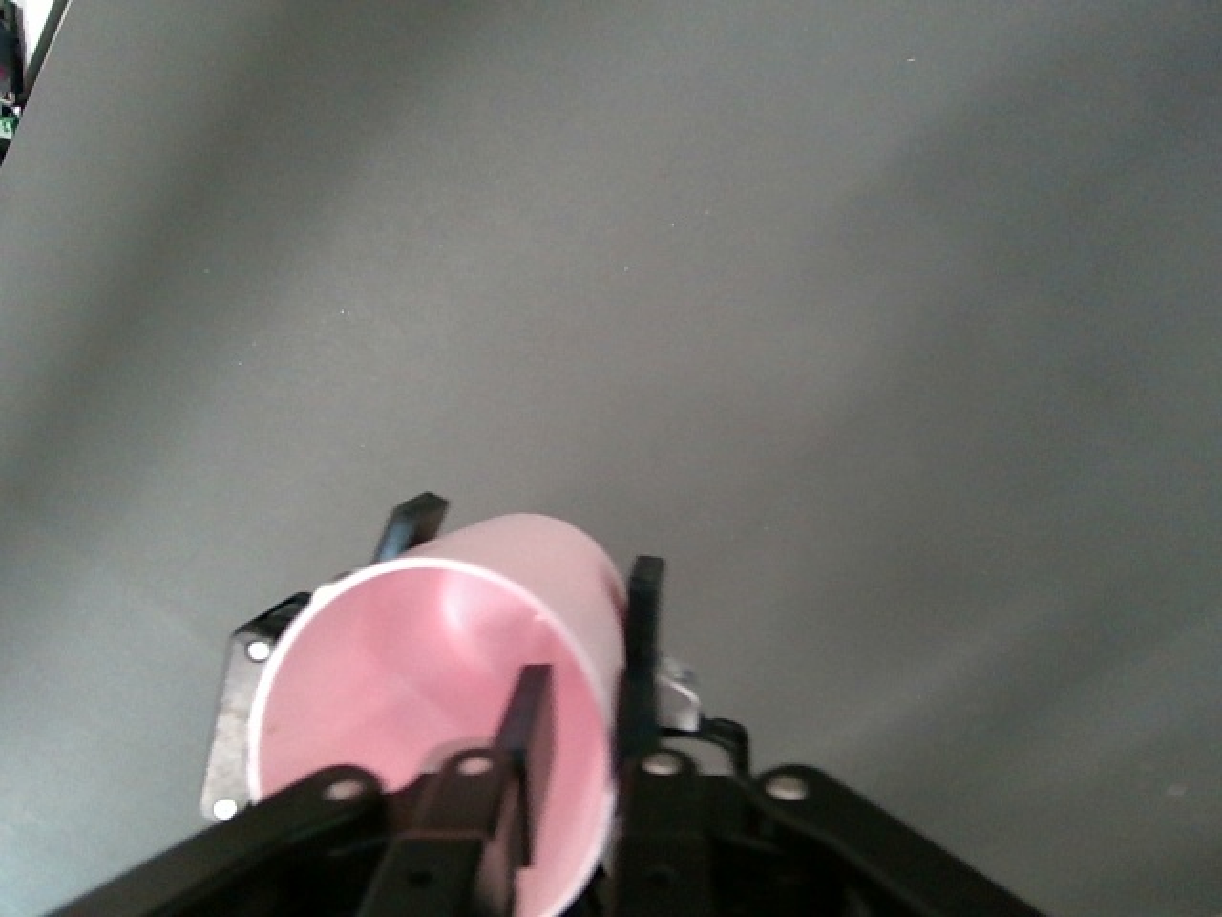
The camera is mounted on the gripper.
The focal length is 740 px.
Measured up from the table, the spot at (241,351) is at 0.0cm.
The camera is 50.0cm above the table.
